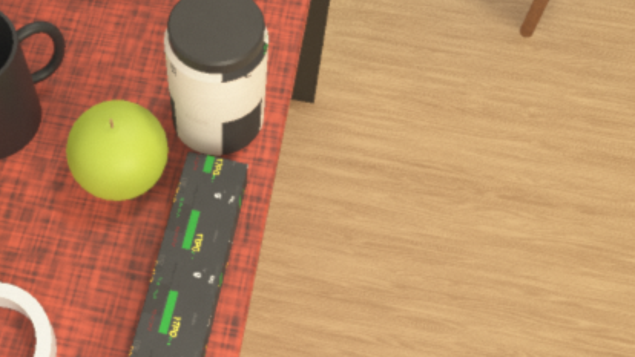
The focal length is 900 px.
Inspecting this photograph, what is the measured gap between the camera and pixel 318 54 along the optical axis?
163.3 cm

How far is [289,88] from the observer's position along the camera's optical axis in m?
0.794

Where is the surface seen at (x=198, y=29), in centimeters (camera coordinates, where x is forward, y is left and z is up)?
(64.9, 8.7, 10.8)

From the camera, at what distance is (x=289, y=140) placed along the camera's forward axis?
174.2 centimetres

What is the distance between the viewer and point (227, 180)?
708 millimetres

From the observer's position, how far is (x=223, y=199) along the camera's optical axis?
2.297 ft

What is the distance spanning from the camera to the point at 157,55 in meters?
0.798

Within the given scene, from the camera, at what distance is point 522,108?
5.970ft

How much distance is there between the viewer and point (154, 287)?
0.664 m

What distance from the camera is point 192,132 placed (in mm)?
726
